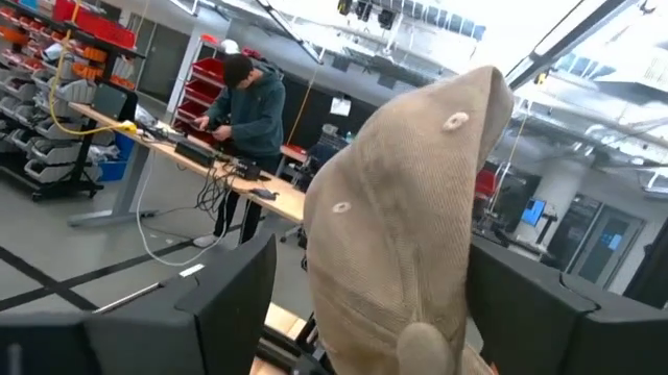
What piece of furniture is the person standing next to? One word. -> Table
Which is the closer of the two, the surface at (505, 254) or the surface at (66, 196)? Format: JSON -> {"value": "surface at (505, 254)"}
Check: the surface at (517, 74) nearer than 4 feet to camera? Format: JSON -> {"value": false}
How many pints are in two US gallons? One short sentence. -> There are 16 pints in two US gallons.
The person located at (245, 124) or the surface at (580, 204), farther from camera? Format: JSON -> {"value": "surface at (580, 204)"}
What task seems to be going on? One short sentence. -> The gripper seems to be picking up or moving a tan hat.
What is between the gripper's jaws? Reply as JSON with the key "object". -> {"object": "tan hat"}
